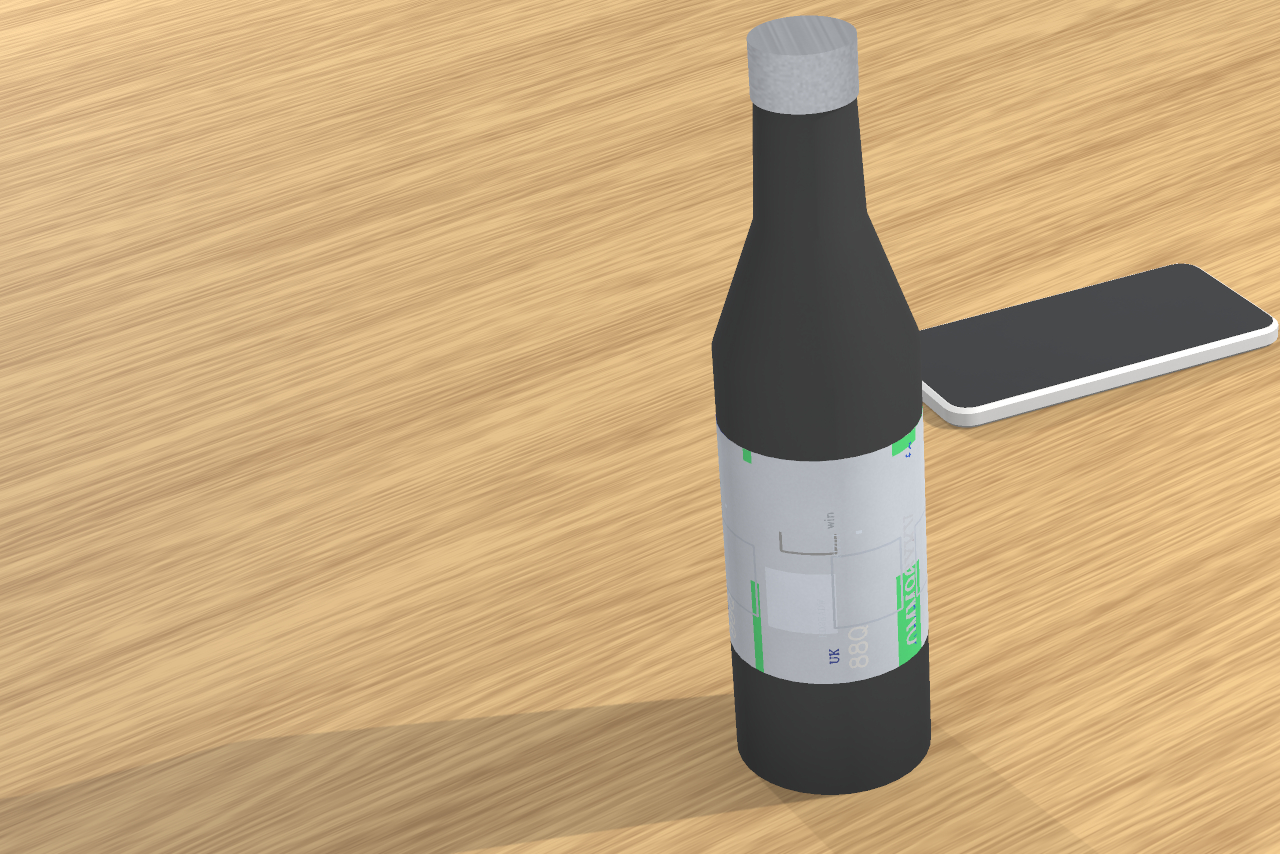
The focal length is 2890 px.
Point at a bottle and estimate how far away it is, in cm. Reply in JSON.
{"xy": [820, 443], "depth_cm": 81.1}
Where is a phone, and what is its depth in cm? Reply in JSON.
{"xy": [1085, 343], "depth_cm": 109.9}
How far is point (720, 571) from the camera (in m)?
0.987
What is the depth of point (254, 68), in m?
1.441
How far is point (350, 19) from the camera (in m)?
1.494
